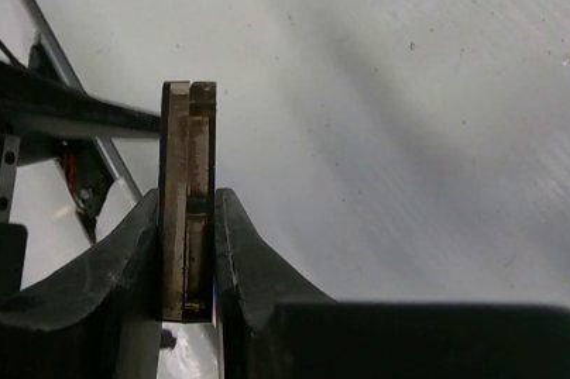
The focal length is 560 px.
Physically, the flat brown palette is about 5.5 centimetres in length.
The flat brown palette is roughly 1.2 centimetres across.
